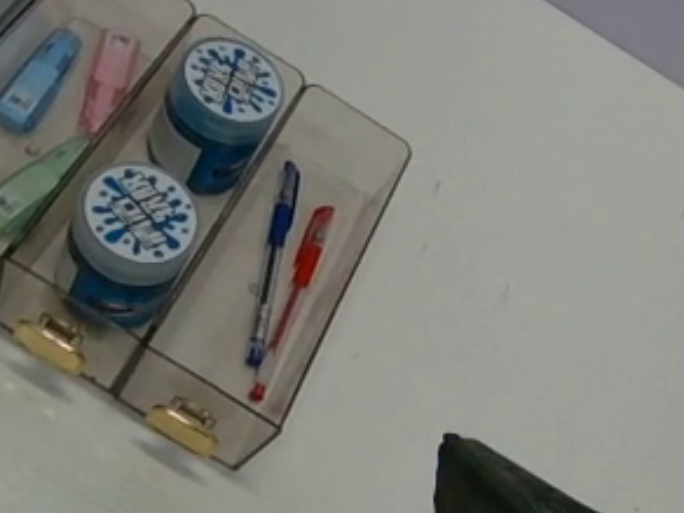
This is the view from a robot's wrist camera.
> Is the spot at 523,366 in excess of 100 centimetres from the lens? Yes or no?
No
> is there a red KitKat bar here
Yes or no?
No
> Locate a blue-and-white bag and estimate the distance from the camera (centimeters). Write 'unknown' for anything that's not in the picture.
unknown
